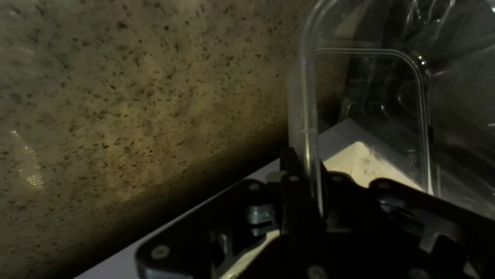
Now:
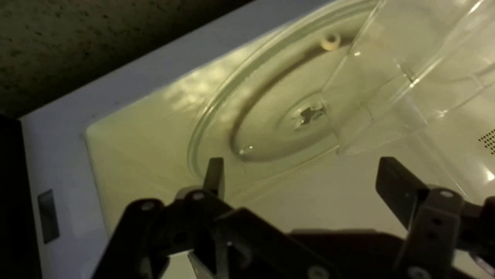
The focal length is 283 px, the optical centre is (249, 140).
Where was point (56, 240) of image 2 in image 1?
out of view
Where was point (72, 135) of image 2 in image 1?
out of view
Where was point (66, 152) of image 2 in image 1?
out of view
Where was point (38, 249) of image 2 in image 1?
out of view
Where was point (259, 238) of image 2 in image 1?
on the gripper
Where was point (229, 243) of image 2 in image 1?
on the gripper
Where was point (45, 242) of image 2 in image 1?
out of view
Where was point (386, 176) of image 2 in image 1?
on the gripper
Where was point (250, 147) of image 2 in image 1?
out of view
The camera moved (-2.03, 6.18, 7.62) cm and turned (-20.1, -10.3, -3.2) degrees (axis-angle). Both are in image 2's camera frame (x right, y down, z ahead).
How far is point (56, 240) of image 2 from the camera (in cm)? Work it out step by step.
Match in image 1: out of view, so can't triangulate
Estimated depth ≈ 14.1 cm
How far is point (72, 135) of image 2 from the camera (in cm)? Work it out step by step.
Match in image 1: out of view, so can't triangulate
Estimated depth ≈ 16.2 cm
